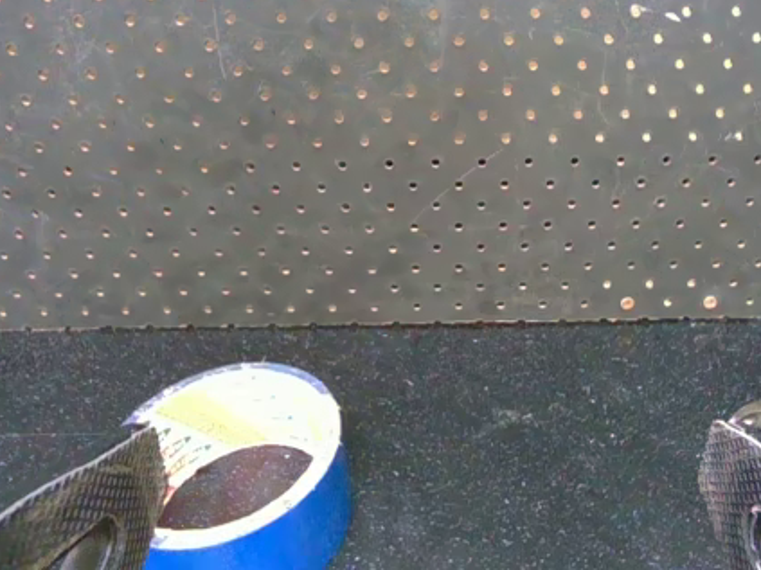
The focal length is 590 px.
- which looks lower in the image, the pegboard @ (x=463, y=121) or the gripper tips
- the gripper tips
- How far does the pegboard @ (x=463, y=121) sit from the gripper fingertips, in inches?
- about 9.3 in
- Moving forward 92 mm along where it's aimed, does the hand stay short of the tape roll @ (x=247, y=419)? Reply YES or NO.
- YES
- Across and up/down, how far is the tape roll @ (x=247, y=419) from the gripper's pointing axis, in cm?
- 8.8 cm to the left, 12.3 cm down
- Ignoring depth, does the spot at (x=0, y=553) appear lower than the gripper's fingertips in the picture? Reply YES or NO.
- YES
